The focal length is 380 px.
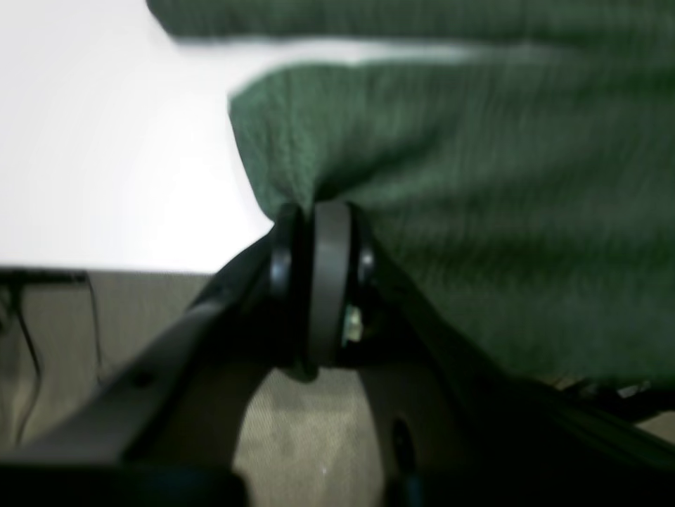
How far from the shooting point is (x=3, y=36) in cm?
13.1

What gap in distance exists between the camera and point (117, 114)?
132 millimetres

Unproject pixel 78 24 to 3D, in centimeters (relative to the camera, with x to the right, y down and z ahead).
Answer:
(-9.3, -8.2, 13.3)

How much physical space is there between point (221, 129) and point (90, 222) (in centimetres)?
5.6

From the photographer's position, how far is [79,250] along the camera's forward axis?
13.0cm

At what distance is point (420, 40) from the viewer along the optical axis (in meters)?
0.130

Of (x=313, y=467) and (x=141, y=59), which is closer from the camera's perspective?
(x=141, y=59)

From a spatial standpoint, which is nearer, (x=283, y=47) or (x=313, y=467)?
(x=283, y=47)

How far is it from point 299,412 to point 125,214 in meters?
0.735

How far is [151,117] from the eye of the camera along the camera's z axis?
0.132m

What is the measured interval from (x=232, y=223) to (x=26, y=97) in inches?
3.43

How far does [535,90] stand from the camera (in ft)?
0.436

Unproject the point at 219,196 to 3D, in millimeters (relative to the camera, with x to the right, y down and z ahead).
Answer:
(-42, -20, 132)

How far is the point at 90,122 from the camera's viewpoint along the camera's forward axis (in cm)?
13.2

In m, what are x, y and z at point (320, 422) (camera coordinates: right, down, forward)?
(-0.037, 0.347, 0.783)

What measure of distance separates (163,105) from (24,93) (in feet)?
0.166

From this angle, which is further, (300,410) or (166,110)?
(300,410)

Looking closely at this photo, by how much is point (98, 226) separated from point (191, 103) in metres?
0.054

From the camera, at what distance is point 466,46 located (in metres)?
0.131

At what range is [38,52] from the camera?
132 millimetres

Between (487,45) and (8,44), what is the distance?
16.9 centimetres
